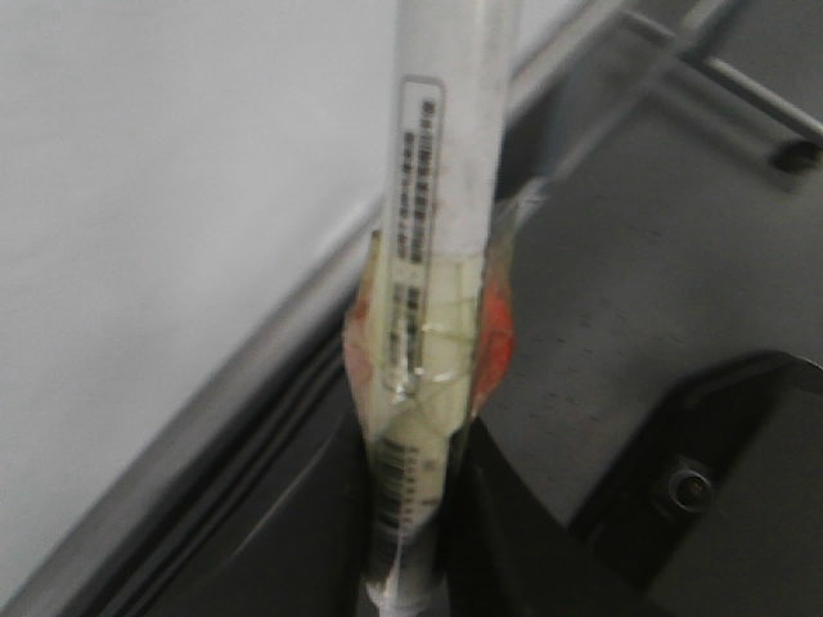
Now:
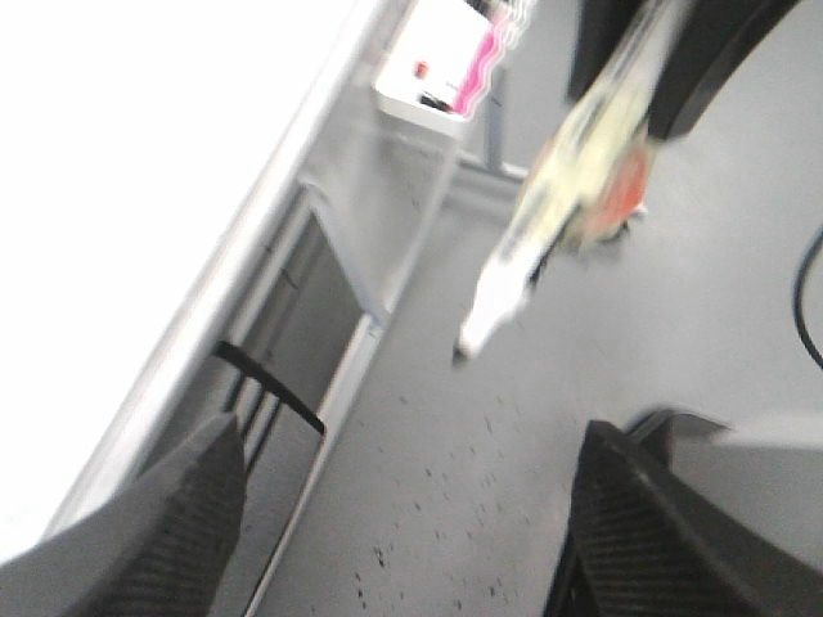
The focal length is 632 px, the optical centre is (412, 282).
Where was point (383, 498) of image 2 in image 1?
hidden
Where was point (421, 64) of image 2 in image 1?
out of view
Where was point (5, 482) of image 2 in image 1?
[238, 261]
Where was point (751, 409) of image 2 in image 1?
out of view
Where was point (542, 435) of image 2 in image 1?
[639, 348]
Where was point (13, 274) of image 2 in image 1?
out of view
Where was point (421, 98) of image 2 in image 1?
out of view
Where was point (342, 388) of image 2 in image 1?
hidden
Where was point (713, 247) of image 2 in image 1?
out of view
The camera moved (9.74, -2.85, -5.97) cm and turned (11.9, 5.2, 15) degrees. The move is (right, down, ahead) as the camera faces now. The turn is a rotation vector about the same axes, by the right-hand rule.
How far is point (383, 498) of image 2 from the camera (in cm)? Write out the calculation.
Match in image 1: hidden, so can't triangulate
Depth ≈ 107.7 cm
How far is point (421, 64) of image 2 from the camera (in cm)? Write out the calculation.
Match in image 1: out of view, so can't triangulate
Depth ≈ 55.9 cm
